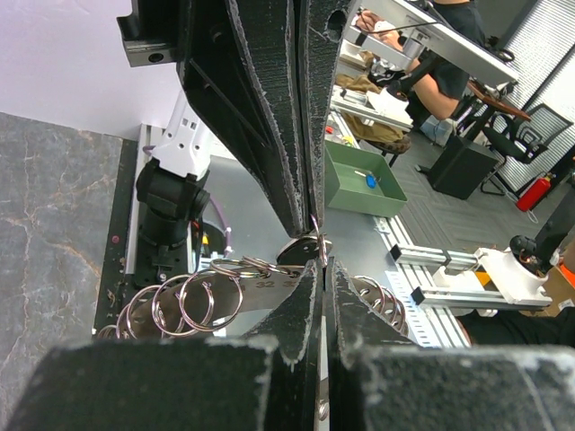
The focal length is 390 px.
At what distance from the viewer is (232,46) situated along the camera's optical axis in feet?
0.485

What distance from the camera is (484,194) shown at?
357.0 centimetres

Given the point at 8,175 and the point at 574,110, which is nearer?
the point at 8,175

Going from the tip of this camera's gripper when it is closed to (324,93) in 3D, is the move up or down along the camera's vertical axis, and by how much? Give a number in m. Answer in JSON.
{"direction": "up", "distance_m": 0.062}

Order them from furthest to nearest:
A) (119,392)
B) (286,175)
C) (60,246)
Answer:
(60,246) > (286,175) > (119,392)

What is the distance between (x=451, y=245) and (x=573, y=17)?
2921mm

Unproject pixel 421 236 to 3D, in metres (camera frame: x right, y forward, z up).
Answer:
(0.888, 2.482, -0.139)

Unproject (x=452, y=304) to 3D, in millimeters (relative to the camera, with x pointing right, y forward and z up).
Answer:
(337, 759, -183)

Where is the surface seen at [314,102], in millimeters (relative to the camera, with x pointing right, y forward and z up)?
(10, 135, 39)

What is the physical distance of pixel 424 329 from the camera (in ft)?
2.243

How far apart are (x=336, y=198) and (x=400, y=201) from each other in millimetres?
156

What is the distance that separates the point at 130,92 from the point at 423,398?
82.1 centimetres

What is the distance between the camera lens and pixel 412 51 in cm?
86.7

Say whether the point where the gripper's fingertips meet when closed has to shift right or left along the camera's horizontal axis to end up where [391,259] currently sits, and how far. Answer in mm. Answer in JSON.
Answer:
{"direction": "right", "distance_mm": 207}

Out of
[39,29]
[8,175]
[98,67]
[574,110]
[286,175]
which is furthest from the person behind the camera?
[574,110]

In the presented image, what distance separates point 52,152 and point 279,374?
74.0 centimetres

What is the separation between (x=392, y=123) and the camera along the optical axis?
140.7 cm

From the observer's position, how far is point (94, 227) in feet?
1.923

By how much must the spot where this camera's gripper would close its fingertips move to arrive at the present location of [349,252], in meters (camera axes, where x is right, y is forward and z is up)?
(0.109, 0.616, -0.055)

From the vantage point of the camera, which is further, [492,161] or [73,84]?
[492,161]

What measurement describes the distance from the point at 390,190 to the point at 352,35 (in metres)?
0.369

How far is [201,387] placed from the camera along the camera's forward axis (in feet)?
0.103

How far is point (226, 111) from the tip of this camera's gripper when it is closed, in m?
0.076

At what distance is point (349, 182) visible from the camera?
3.129ft

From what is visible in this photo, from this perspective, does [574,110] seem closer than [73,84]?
No

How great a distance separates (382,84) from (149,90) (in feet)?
3.428

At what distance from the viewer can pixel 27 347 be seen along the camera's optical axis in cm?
43.9
